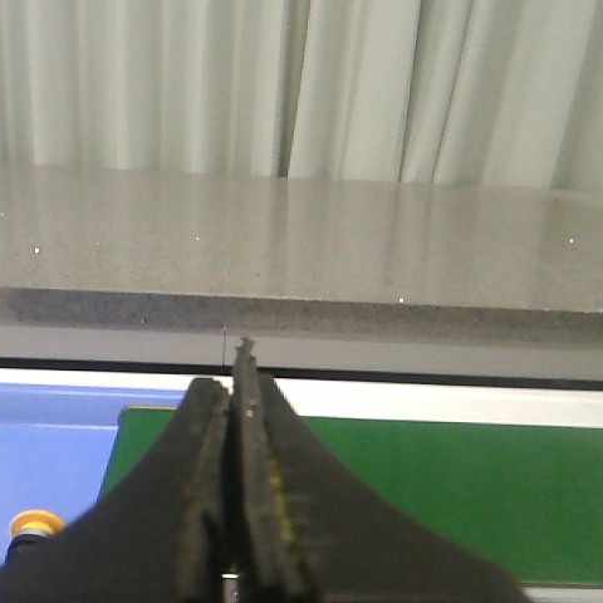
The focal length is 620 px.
Operator: The green tray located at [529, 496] is to the right of the end effector, true? Reply YES or NO.
Robot: YES
Operator: Quick check: fingertips to the green tray, along the approach axis, how far? Use a full sentence.
Robot: Along where the gripper points, the separation between its tips and the green tray is 224 mm.
